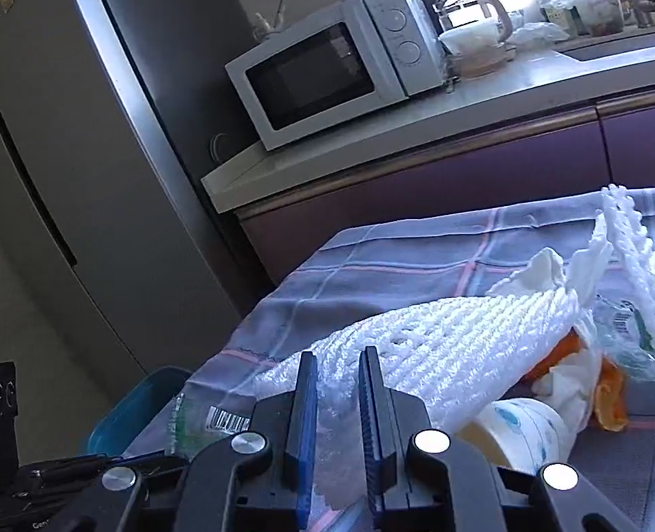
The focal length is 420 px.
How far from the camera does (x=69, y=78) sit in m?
0.69

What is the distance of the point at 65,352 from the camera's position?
4.346 feet

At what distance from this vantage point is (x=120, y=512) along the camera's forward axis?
58 mm

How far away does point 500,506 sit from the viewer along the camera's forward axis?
6.1 centimetres

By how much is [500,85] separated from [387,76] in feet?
0.78

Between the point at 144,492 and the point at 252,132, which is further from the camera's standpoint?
the point at 252,132

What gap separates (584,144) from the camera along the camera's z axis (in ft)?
1.81

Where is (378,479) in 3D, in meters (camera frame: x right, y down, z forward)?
(0.010, 0.042, 0.075)

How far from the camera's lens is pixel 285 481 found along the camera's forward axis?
0.245 feet

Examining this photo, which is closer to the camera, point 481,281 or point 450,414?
point 450,414

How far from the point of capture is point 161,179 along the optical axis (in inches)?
30.13

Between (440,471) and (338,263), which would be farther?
(338,263)

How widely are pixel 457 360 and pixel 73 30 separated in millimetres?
899

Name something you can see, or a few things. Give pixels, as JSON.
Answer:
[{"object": "white foam mesh fruit sleeve", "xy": [441, 342]}]

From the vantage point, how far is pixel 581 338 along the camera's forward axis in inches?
6.84

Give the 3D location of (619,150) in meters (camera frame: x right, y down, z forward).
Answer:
(0.465, -0.183, 0.531)

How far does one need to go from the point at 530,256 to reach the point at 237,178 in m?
0.71

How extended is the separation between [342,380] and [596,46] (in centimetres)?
107.0
